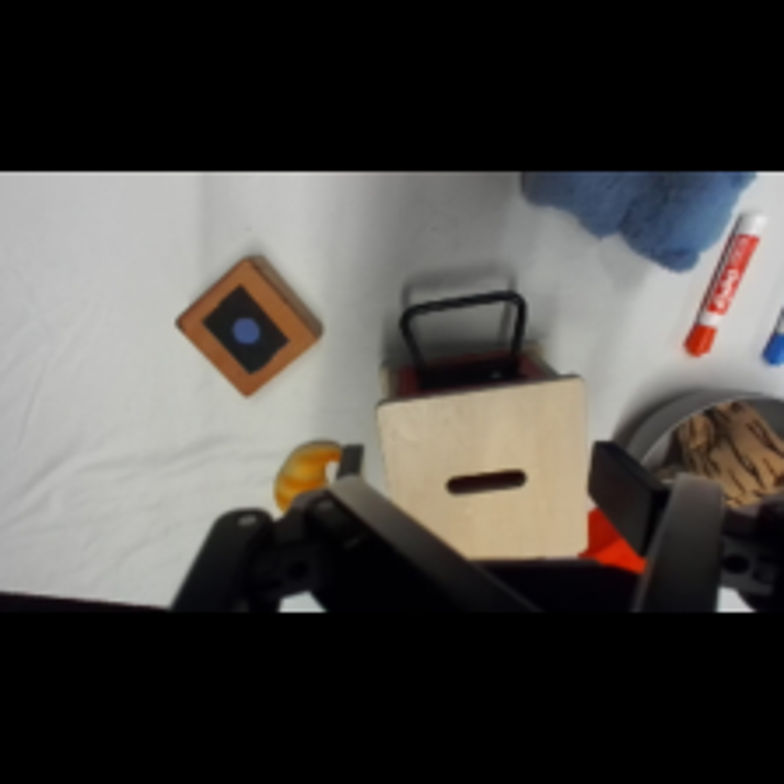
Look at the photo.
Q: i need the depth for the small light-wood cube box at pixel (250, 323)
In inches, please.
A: 14.4 inches, roughly.
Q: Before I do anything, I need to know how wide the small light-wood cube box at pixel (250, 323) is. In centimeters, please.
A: I'd say 9.4 centimeters.
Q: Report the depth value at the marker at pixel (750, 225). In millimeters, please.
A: 362 millimeters from the camera.
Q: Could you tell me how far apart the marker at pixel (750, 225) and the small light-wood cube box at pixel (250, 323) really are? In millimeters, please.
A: Roughly 437 millimeters in a straight line.
